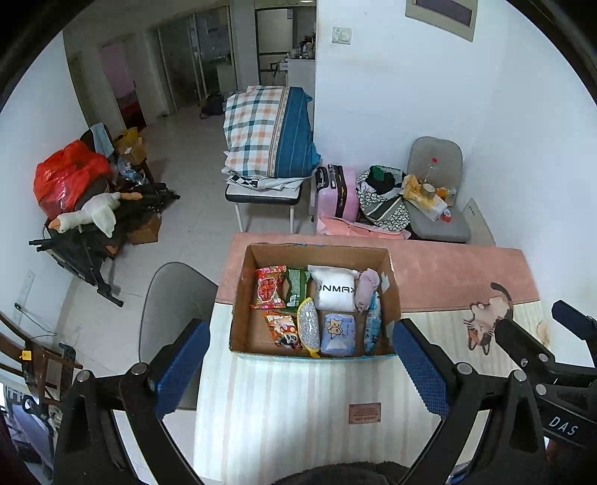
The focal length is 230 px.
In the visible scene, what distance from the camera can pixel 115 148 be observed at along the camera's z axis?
1452mm

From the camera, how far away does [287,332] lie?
0.464 m

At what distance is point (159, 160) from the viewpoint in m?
2.239

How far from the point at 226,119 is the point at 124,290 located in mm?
1371

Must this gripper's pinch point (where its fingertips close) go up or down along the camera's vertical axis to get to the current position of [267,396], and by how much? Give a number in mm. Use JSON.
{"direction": "down", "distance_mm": 275}

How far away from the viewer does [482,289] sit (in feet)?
1.821

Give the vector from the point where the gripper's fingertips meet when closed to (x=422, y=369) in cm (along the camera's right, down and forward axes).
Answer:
(5.3, 1.4, -5.3)

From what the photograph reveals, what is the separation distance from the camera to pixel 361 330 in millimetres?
504

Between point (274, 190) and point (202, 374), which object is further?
point (274, 190)

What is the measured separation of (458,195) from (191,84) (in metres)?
4.427

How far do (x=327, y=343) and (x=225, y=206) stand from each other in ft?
5.121

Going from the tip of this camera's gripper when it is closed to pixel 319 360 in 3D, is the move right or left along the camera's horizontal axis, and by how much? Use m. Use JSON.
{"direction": "right", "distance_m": 0.041}

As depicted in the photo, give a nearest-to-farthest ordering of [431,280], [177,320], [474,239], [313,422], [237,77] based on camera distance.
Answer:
[313,422] < [177,320] < [431,280] < [474,239] < [237,77]

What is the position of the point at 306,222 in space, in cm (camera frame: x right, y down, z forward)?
(5.8, -22.8, 163.7)

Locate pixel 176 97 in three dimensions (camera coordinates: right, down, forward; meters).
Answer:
(-2.330, -2.985, 3.158)

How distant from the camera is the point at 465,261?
2.021 ft

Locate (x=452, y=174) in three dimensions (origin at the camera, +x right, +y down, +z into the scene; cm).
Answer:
(93.6, -48.5, 110.0)

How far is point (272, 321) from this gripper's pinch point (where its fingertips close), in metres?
0.361

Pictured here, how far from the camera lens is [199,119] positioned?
287.3 cm

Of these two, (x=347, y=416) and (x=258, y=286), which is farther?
(x=258, y=286)

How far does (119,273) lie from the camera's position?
1384mm

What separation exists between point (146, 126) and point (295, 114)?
3.758 metres

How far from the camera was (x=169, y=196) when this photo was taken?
1.711 m

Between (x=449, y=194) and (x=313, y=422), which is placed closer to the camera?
(x=313, y=422)

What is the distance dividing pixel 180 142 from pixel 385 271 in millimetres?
3014

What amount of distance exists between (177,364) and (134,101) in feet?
16.627

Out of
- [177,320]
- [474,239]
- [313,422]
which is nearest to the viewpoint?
[313,422]
